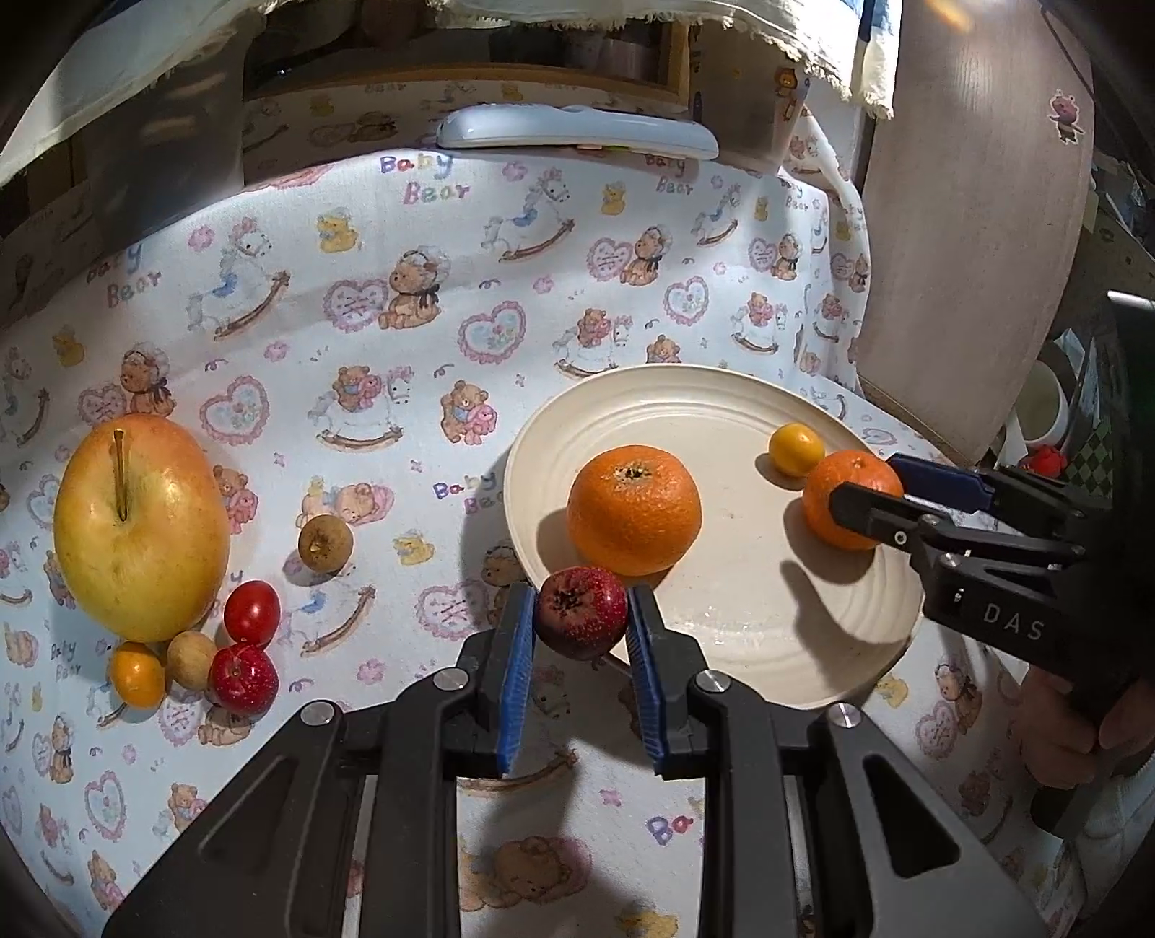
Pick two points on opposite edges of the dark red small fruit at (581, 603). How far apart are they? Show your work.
Physical size ≈ 2.5 cm
Edges: (581, 566), (581, 661)
Size in pixels = 661 − 566 = 95 px
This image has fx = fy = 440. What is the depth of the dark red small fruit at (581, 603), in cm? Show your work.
Depth = focal length × physical size ÷ size in pixels = 440 × 2.5 ÷ 95 = 11.6 cm
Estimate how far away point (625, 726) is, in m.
0.130
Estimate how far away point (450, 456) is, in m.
0.214
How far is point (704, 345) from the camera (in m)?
0.281
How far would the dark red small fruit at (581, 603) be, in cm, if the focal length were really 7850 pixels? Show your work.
Depth = focal length × physical size ÷ size in pixels = 7850 × 2.5 ÷ 95 = 206.6 cm
